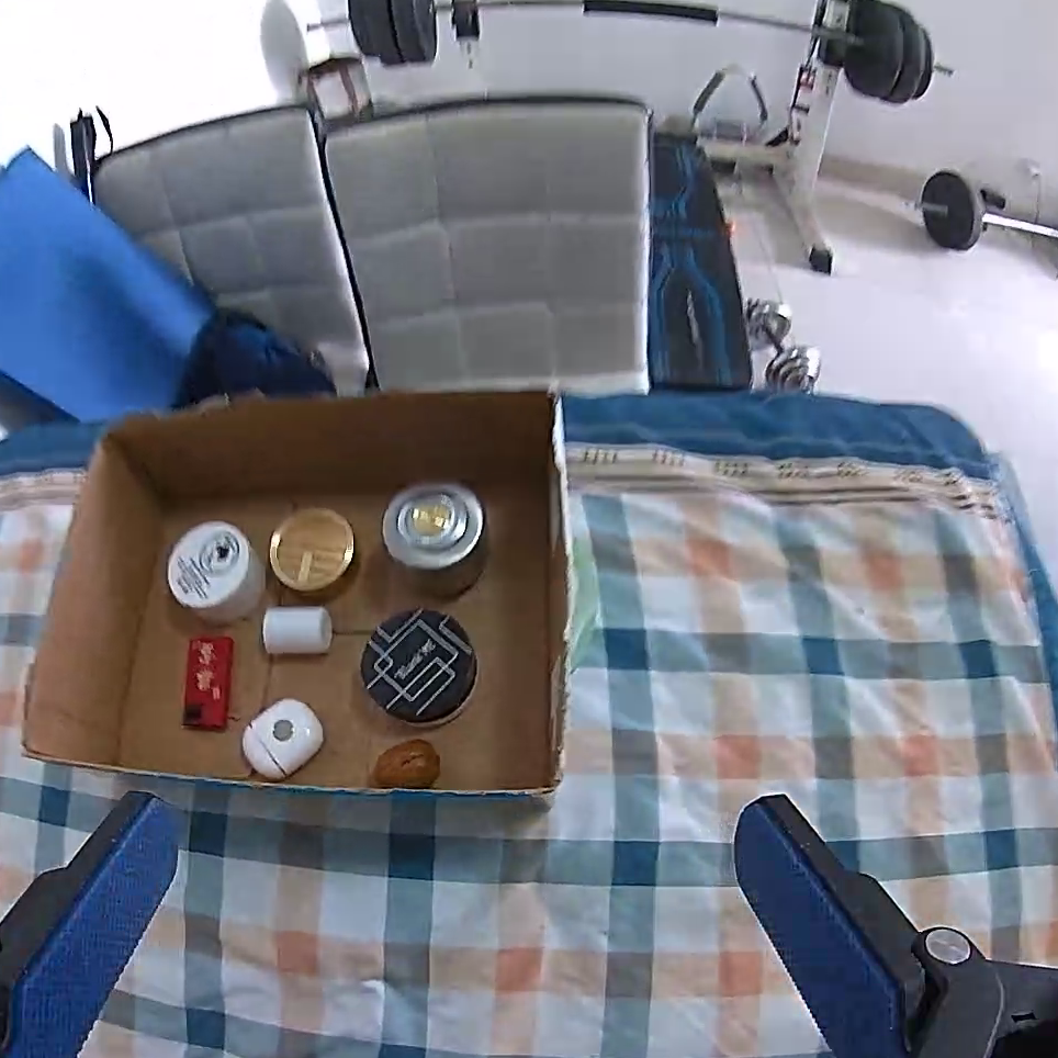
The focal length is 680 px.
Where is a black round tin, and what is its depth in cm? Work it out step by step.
Pixel: (418, 675)
Endpoints: (399, 720), (439, 611)
Apparent span = sqrt((439 - 399)^2 + (720 - 611)^2) = 116 px
Real span: about 7.8 cm
Depth = focal length * real span / apparent span = 680 * 7.8 / 116 = 45.7 cm
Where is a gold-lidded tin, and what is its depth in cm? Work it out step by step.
Pixel: (314, 549)
Endpoints: (291, 591), (332, 509)
Apparent span = sqrt((332 - 291)^2 + (591 - 509)^2) = 92 px
Real span: about 6.8 cm
Depth = focal length * real span / apparent span = 680 * 6.8 / 92 = 50.3 cm
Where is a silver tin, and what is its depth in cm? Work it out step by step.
Pixel: (435, 524)
Endpoints: (434, 484), (434, 597)
Apparent span = 597 - 484 = 113 px
Real span: about 7.8 cm
Depth = focal length * real span / apparent span = 680 * 7.8 / 113 = 46.9 cm
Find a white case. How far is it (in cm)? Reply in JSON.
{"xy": [281, 735], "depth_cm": 44.5}
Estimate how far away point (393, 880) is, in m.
0.415
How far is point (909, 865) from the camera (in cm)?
36.7
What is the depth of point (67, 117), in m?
0.709
